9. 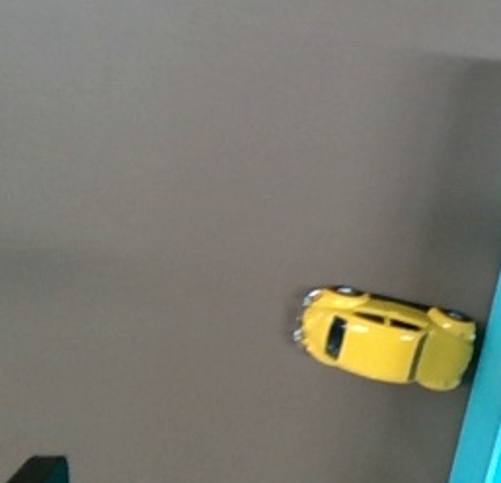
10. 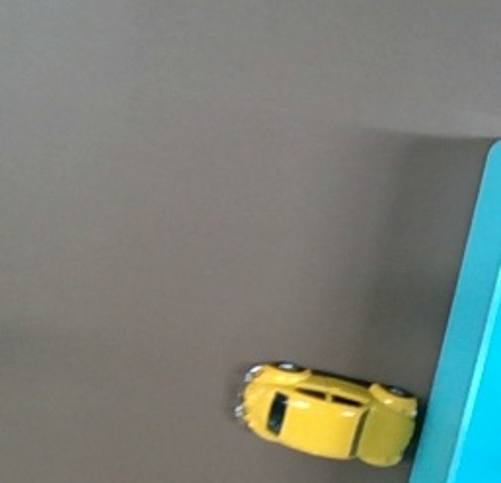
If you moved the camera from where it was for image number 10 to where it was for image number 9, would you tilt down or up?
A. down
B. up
A
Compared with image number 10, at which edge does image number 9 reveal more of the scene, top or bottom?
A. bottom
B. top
A
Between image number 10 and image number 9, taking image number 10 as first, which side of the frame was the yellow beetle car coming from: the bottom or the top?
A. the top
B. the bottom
B
